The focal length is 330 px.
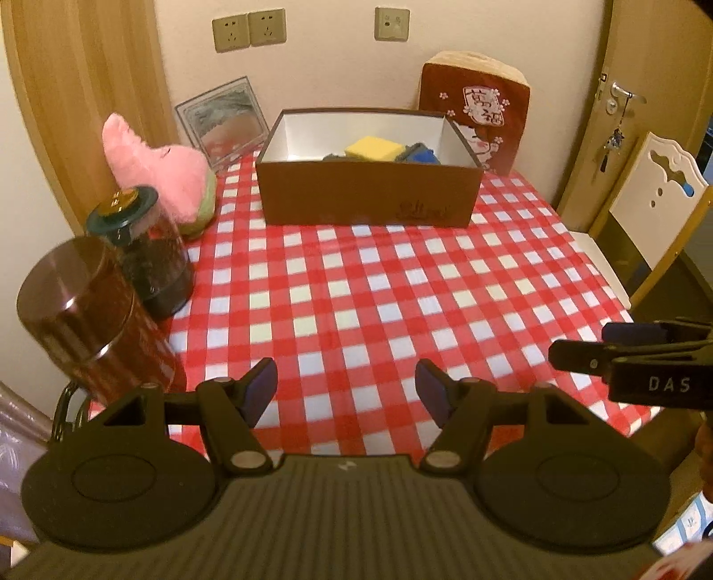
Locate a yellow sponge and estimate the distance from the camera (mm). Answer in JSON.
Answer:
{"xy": [373, 148], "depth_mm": 595}

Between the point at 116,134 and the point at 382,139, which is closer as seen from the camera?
the point at 116,134

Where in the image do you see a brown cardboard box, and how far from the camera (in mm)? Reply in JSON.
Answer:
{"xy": [365, 196], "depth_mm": 494}

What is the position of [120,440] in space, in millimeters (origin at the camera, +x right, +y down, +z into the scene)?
(-52, 36, 57)

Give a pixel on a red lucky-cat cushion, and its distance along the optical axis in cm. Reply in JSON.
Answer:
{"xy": [479, 116], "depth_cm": 58.9}

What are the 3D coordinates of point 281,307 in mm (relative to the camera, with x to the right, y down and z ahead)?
(-84, 30, 429)

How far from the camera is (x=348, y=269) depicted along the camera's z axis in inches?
18.75

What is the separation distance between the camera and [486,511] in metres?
0.044

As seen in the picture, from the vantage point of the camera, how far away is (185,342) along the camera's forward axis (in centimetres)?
38.5

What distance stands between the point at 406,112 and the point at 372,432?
0.592 meters

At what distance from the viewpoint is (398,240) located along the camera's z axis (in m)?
0.516

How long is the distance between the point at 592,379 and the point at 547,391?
382 mm

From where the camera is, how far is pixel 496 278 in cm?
46.2

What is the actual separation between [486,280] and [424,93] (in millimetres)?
420

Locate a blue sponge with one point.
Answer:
(421, 155)

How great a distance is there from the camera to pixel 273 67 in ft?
2.192

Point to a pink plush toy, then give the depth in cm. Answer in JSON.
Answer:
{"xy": [164, 174], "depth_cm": 42.6}

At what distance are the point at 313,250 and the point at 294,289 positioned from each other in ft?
0.257

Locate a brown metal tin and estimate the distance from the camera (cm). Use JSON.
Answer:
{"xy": [84, 317], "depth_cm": 19.5}

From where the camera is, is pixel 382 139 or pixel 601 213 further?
pixel 601 213

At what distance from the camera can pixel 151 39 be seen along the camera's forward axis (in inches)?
19.46

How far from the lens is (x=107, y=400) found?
0.246m

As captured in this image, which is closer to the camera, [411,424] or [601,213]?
[411,424]
